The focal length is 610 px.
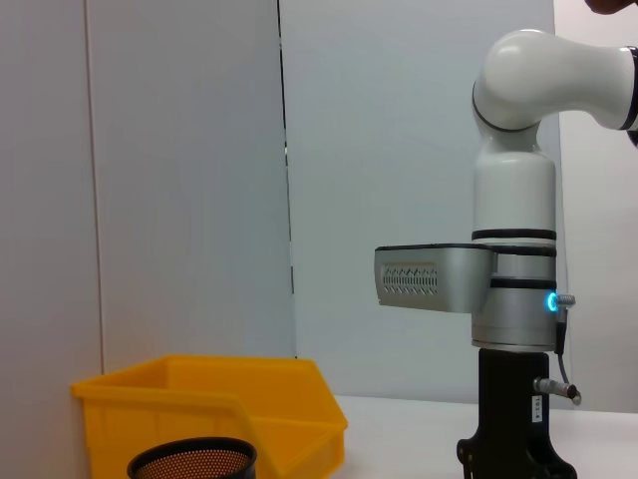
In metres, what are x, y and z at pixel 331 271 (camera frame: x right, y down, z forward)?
(0.030, 0.047, 0.947)

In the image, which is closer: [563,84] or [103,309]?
[563,84]

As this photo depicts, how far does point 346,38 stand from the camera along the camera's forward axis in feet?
3.040

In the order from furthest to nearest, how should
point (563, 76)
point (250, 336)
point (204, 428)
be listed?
point (250, 336)
point (204, 428)
point (563, 76)

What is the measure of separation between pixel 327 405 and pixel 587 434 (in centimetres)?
32.4

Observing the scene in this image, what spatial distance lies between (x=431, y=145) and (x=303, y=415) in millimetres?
456

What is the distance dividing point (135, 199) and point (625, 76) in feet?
1.541

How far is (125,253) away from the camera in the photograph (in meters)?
0.633

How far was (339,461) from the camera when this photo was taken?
582 mm

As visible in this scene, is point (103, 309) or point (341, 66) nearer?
point (103, 309)

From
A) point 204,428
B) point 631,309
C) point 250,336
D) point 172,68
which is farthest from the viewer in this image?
point 631,309

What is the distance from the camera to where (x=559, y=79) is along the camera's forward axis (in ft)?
1.414

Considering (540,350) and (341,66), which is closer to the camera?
(540,350)

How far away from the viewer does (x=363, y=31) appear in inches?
36.06

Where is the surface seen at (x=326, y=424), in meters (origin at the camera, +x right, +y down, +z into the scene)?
(0.014, 0.178, 0.593)

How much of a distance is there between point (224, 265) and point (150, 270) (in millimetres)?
147

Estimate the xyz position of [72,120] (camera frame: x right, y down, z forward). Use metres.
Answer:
(-0.225, -0.115, 0.576)

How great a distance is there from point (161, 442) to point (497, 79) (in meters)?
0.399

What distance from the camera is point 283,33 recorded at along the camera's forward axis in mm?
965

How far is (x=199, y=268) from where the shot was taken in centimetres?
75.2

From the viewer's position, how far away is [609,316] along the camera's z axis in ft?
5.543

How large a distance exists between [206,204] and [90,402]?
0.295m

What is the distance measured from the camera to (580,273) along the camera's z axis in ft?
5.615
